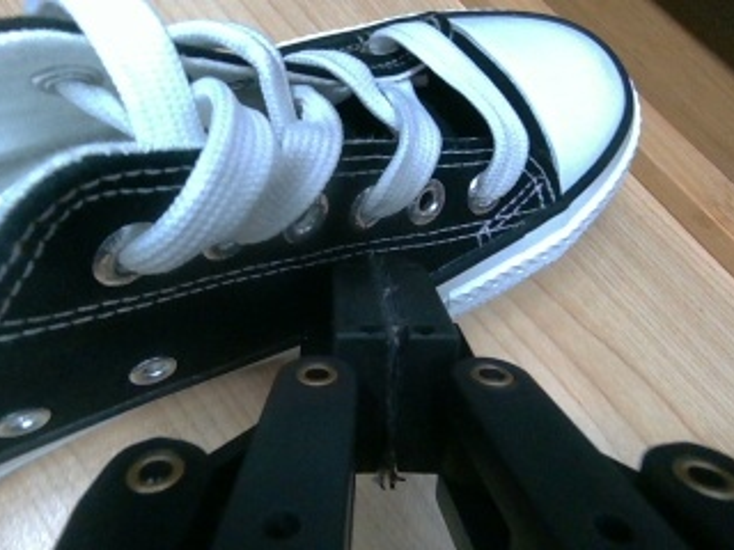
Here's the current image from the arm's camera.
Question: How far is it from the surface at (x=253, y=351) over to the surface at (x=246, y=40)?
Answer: The direct distance between the surface at (x=253, y=351) and the surface at (x=246, y=40) works out to 6 cm.

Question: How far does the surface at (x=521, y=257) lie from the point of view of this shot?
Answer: Relative to the camera, the surface at (x=521, y=257) sits at a depth of 12 cm.

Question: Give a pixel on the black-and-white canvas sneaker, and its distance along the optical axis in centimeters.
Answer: (x=186, y=230), 7 cm

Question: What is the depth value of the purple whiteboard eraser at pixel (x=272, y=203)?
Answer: I don't see any purple whiteboard eraser in this image.

